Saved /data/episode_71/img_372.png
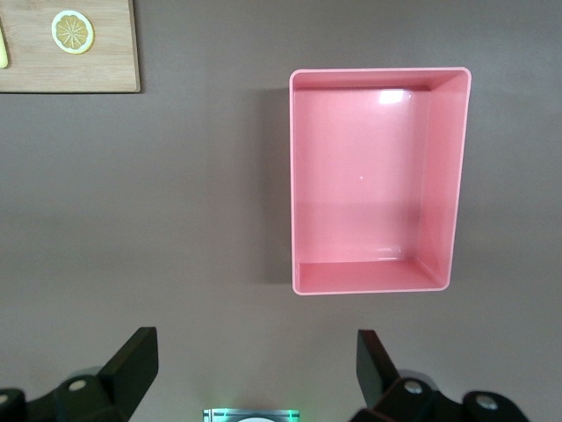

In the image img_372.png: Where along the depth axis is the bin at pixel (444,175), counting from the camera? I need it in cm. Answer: 51.3 centimeters
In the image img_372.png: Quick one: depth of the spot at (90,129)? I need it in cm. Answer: 54.7 centimeters
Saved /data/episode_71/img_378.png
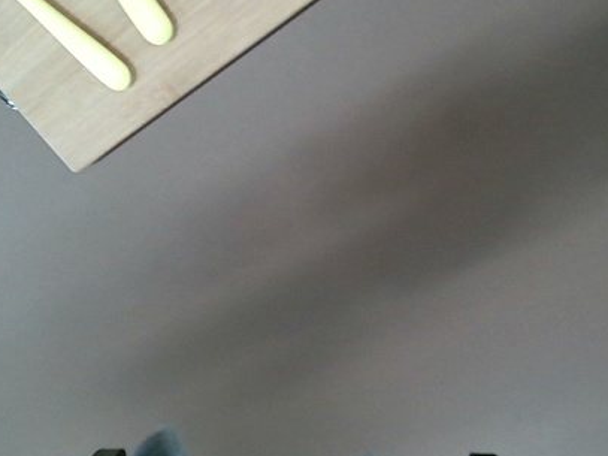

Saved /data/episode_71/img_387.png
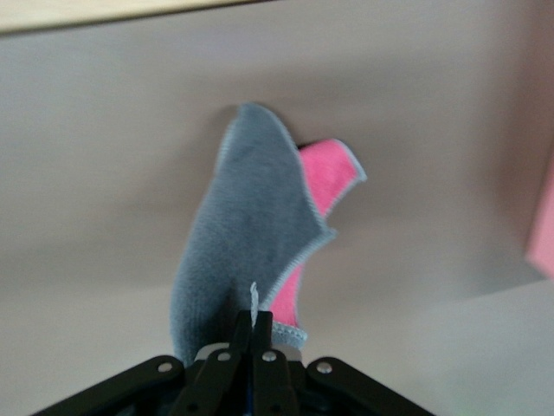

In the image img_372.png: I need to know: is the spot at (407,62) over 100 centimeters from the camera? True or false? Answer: False
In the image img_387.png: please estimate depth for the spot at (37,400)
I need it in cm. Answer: 33.6 centimeters
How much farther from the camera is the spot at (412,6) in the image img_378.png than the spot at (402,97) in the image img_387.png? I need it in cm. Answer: 9.1 centimeters
